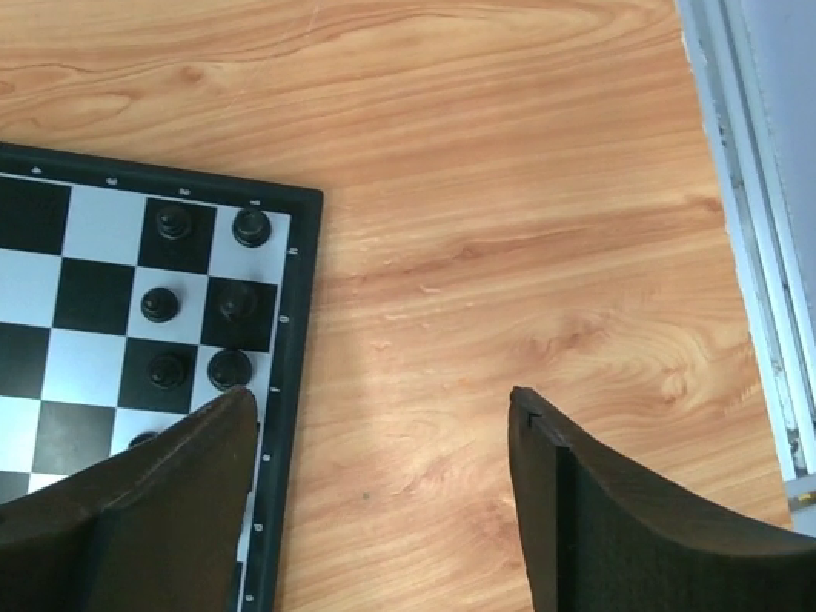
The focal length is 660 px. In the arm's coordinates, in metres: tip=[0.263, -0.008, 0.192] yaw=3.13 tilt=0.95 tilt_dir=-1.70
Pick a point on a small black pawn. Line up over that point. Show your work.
Small black pawn: pixel (157, 299)
Spot straight below the gripper: (338, 382)
Gap right in the picture ≈ -0.080 m
Gap up in the picture ≈ 0.037 m
Picture right, in the arm's axes = (cos(yaw), sin(yaw)) = (cos(3.13), sin(3.13)) = (-1.000, 0.012)
Picture up, in the arm's axes = (-sin(yaw), cos(yaw)) = (-0.012, -1.000)
Move = gap right × picture right + gap up × picture up = -0.080 × (-1.000, 0.012) + 0.037 × (-0.012, -1.000) = (0.080, -0.038) m
New position = tip + move = (0.263, -0.008) + (0.080, -0.038) = (0.343, -0.046) m
Length of the move = √(0.080² + (-0.038)²) = 0.089 m
Lined up before the move (within 0.02 m)? 0.089 ≥ 0.02, so no
